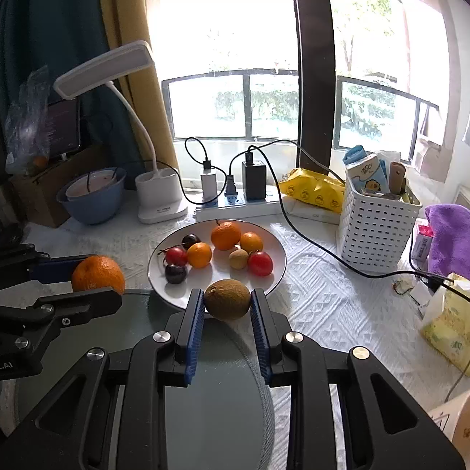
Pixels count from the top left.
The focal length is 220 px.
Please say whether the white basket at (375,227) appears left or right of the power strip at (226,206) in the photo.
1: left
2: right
2
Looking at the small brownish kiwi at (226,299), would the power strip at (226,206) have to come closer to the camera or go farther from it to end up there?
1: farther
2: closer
2
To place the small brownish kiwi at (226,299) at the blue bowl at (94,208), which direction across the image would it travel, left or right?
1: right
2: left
2
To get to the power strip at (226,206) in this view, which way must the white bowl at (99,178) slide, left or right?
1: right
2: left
1
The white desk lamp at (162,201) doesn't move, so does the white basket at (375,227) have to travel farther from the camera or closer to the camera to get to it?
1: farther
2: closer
1
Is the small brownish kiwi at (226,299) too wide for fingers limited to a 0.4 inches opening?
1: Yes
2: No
1
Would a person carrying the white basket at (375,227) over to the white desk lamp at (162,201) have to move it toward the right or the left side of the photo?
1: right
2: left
2
